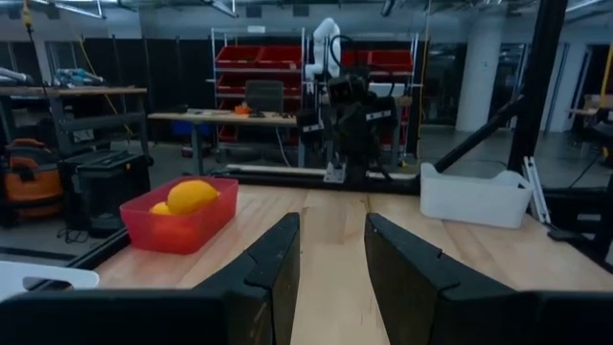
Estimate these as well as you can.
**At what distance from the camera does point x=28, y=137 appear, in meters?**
2.843 m

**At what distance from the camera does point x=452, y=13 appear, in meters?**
4.269 m

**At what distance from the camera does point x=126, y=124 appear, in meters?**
3.465 m

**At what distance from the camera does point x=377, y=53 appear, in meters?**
3.844 m

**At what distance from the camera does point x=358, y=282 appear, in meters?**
0.415 m

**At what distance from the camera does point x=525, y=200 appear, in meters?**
0.553 m

